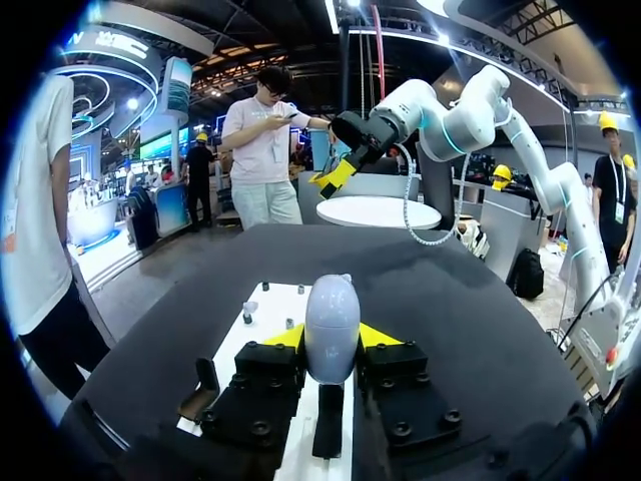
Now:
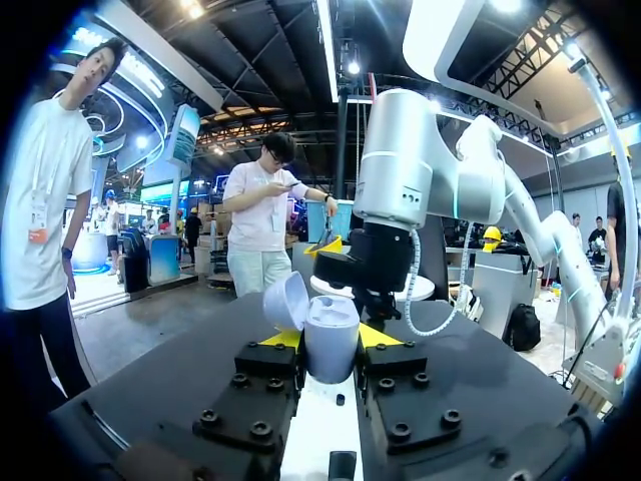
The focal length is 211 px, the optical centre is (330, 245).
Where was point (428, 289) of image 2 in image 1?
[434, 219]
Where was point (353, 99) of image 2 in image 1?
[355, 30]
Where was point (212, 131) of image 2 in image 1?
[207, 76]
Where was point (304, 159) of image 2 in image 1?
[308, 91]
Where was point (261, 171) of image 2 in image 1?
[259, 106]
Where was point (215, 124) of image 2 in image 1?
[209, 68]
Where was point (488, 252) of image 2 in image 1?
[497, 189]
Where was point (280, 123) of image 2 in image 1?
[279, 58]
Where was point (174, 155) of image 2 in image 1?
[169, 107]
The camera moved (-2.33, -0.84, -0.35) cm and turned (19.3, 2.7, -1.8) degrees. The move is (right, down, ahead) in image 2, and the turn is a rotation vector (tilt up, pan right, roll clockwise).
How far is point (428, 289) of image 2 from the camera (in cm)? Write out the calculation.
In image 1: (434, 219)
Lens distortion: too large to triangulate
Depth ≈ 91.8 cm
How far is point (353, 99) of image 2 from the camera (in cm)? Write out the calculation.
In image 1: (355, 30)
Lens distortion: too large to triangulate
Depth ≈ 271.1 cm
